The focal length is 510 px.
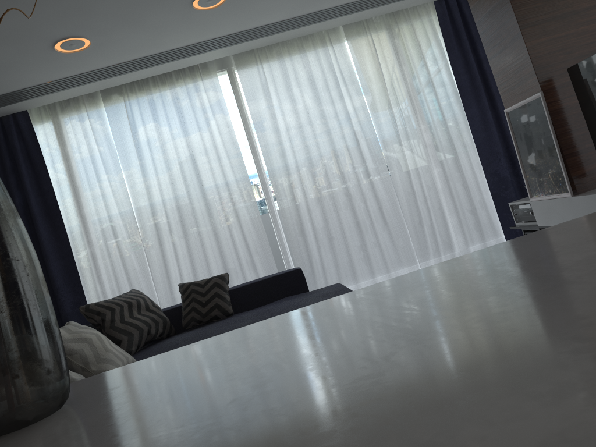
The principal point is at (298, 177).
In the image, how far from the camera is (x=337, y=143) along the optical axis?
4959mm

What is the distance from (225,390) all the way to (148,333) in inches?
141

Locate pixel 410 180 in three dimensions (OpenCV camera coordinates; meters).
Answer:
(1.07, 0.02, 4.89)

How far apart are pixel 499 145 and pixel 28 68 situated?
13.7ft

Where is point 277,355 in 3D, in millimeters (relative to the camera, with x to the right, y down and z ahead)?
(-18, 157, 455)

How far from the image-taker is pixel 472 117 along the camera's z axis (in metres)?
5.04

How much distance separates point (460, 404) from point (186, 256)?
4687 mm

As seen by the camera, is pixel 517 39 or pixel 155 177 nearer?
pixel 517 39

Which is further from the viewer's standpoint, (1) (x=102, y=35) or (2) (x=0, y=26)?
(1) (x=102, y=35)

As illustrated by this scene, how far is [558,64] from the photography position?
3.37 m

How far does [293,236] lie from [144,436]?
4483mm

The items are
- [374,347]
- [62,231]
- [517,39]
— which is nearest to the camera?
[374,347]

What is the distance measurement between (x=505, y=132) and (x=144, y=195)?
3534 mm

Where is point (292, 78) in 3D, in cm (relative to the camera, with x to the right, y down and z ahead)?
(-5, -96, 499)

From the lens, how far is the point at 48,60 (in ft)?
12.6

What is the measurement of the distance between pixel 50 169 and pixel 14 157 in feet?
1.07

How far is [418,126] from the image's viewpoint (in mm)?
4963

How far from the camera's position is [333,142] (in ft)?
16.0

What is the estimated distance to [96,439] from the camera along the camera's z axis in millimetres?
374

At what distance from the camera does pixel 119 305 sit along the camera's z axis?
3715mm

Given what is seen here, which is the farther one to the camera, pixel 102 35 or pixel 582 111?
pixel 102 35

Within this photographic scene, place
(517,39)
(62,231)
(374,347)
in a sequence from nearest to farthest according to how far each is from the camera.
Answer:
(374,347) → (517,39) → (62,231)

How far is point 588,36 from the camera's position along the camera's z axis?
3411 mm
